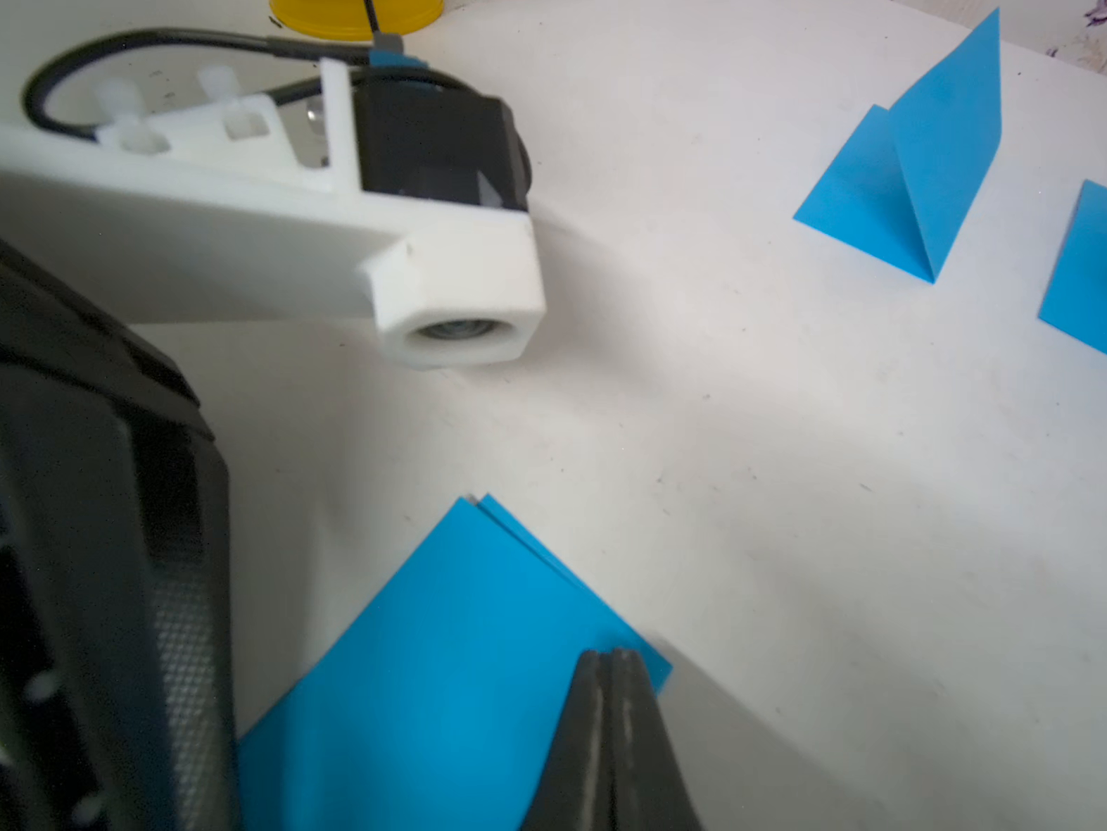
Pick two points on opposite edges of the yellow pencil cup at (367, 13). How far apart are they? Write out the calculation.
Real span ≈ 8.3 cm
Edge pixels: (273, 13), (440, 13)
Span in pixels = 440 − 273 = 167 px
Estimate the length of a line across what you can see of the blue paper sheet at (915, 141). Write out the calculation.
Real span ≈ 8.4 cm
Edge pixels: (864, 250), (961, 43)
Span in pixels = √((961 − 864)² + (250 − 43)²) = 229 px
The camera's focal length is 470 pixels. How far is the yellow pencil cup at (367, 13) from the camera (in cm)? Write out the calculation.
Distance = focal length × real span / span in pixels = 470 × 8.3 / 167 = 23.4 cm
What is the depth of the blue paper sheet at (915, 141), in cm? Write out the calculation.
Distance = focal length × real span / span in pixels = 470 × 8.4 / 229 = 17.2 cm
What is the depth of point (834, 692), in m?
0.10
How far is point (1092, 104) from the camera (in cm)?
27.4
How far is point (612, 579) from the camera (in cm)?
11.0
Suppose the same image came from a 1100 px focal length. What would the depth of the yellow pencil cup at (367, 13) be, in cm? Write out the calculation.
Distance = focal length × real span / span in pixels = 1100 × 8.3 / 167 = 54.7 cm
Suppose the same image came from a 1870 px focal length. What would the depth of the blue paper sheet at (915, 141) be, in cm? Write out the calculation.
Distance = focal length × real span / span in pixels = 1870 × 8.4 / 229 = 68.6 cm
